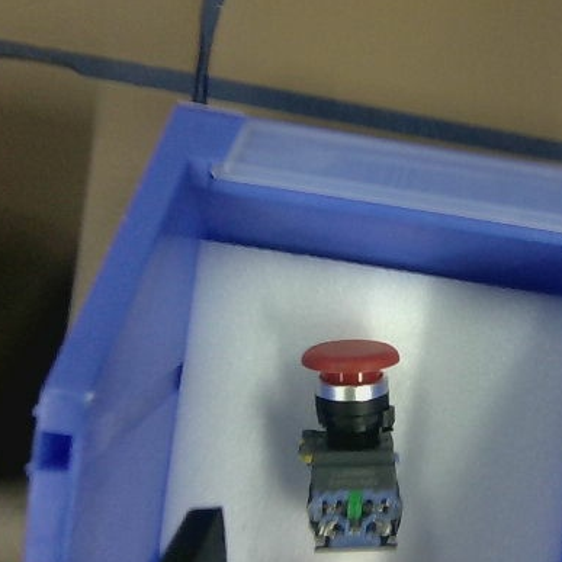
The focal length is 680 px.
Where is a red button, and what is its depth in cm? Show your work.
Location: (350, 362)
Endpoints: (302, 362), (397, 362)
Size in the image = 397 - 302 = 95 px
True size: about 3.7 cm
Distance from the camera = focal length * true size / size in the image = 680 * 3.7 / 95 = 26.5 cm
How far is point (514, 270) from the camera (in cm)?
27.6
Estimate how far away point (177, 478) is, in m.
0.282
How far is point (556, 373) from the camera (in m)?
0.290
